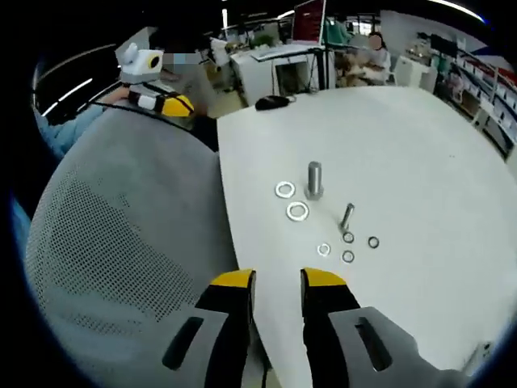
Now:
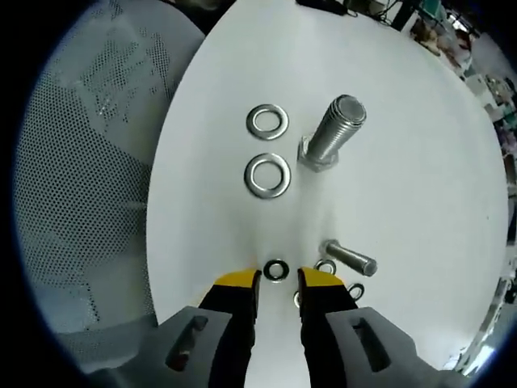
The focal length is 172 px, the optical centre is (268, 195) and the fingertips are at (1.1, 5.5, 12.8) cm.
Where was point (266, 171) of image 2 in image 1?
[296, 210]
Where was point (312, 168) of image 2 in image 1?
[315, 199]
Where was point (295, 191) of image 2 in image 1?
[313, 212]
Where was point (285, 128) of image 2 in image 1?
[294, 189]
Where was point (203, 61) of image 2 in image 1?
[230, 170]
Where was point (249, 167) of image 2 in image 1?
[287, 212]
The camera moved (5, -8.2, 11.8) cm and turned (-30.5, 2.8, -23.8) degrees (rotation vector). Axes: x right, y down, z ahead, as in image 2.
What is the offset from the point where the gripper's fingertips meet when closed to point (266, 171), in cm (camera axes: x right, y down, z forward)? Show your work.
Match in image 1: (296, 210)
Lens distortion: small
Corrected for the turn = (296, 210) rotated by (30.5, -2.8, 23.8) degrees = (301, 126)
Disparity in y = 126 − 171 = -45 px
Pixels from centre = 126 − 195 = -69 px
Depth = (focal length × move down − pixels from centre × move ahead) / disparity = (172 × (-8.2) − (-69) × 11.8) / (-45) = (-1410.4 − (-814.2)) / (-45) = -596.2 / (-45) = 13.2 cm
Right of the camera = (x − centre x) × depth / focal length = (266 − 268) × 13.2 / 172 = -0.2 cm
Down from the camera = (y − centre y) × depth / focal length = (171 − 195) × 13.2 / 172 = -1.8 cm
Offset = (right, down, depth) − fingertips = (-0.2, -1.8, 13.2) − (1.1, 5.5, 12.8) = (-1.3, -7.3, 0.4) cm
Would closing now pinch that exact spot? no
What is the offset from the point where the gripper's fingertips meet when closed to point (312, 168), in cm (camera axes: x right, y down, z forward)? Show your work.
Match in image 1: (315, 199)
Lens distortion: small
Corrected for the turn = (315, 199) rotated by (30.5, -2.8, 23.8) degrees = (325, 123)
Disparity in y = 123 − 168 = -45 px
Pixels from centre = 123 − 195 = -72 px
Depth = (focal length × move down − pixels from centre × move ahead) / disparity = (172 × (-8.2) − (-72) × 11.8) / (-45) = (-1410.4 − (-849.6)) / (-45) = -560.8 / (-45) = 12.5 cm
Right of the camera = (x − centre x) × depth / focal length = (312 − 268) × 12.5 / 172 = 3.2 cm
Down from the camera = (y − centre y) × depth / focal length = (168 − 195) × 12.5 / 172 = -2.0 cm
Offset = (right, down, depth) − fingertips = (3.2, -2.0, 12.5) − (1.1, 5.5, 12.8) = (2.1, -7.5, -0.3) cm
Would closing now pinch that exact spot? no
